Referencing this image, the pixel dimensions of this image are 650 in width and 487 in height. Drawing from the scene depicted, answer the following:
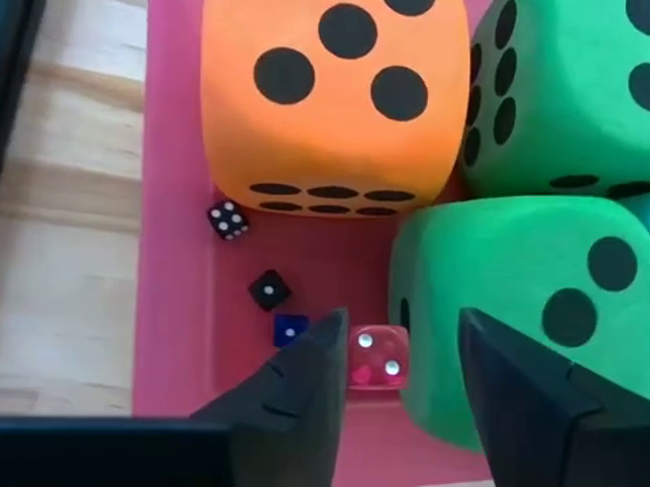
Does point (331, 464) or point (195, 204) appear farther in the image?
point (195, 204)

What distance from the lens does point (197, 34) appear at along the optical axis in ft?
0.67

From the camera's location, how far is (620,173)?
0.462 feet

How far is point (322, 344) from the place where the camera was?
0.08m

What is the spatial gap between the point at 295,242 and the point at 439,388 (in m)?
0.10

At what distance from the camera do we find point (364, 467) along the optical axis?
19.3 centimetres

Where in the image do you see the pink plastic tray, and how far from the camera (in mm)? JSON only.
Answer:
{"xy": [172, 203], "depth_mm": 198}

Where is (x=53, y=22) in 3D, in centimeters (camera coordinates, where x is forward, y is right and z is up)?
(20.3, -11.8, 9.7)

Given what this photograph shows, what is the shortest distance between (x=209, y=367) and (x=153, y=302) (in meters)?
0.04

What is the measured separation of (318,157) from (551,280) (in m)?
0.08

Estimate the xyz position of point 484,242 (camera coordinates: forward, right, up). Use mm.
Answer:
(122, 46, 0)

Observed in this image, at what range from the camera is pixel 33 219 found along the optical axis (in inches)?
7.65

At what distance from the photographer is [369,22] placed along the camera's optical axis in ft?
0.41

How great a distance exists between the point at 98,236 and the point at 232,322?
6.8 centimetres

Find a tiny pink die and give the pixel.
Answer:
[377,359]

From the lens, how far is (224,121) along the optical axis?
0.406ft

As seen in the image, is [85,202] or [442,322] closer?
[442,322]

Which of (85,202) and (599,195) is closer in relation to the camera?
(599,195)

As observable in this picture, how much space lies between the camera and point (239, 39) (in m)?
0.12
